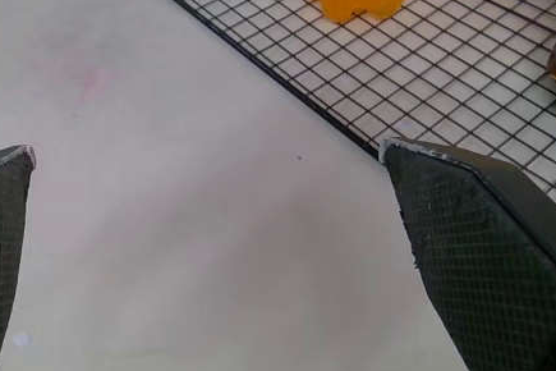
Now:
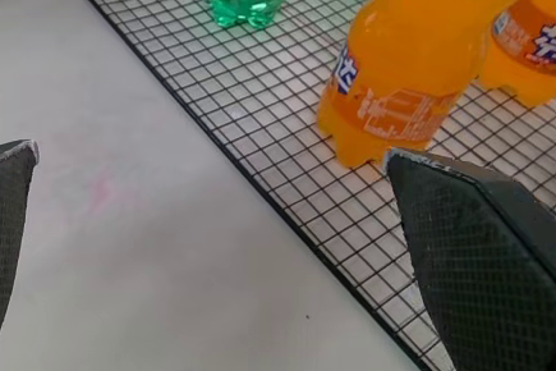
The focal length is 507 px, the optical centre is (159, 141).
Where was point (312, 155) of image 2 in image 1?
[300, 18]
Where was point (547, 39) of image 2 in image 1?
out of view
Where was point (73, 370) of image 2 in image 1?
[78, 228]
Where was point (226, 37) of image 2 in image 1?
out of view
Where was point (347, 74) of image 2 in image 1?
out of view
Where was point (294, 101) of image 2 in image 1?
out of view
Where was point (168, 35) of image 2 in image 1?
out of view
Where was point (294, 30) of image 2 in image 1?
out of view
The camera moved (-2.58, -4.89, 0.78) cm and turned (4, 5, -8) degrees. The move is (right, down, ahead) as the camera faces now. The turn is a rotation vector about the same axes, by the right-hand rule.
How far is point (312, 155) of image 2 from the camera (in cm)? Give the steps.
Same point in image 1: (300, 18)
Lens distortion: small
With the camera's turn undone = (300, 18) rotated by (-4, -5, 8) degrees = (265, 74)
Parallax in y = 74 - 155 = -81 px
Pixels from centre = 74 - 141 = -67 px
Depth = (focal length * move down - pixels from centre * move ahead) / parallax = (507 * (-4.89) - (-67) * 0.78) / (-81) = (-2479.23 - (-52.26)) / (-81) = -2426.97 / (-81) = 30.0 cm
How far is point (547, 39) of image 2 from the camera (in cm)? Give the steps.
Same point in image 1: out of view, so can't triangulate
Depth by eye ≈ 28.1 cm
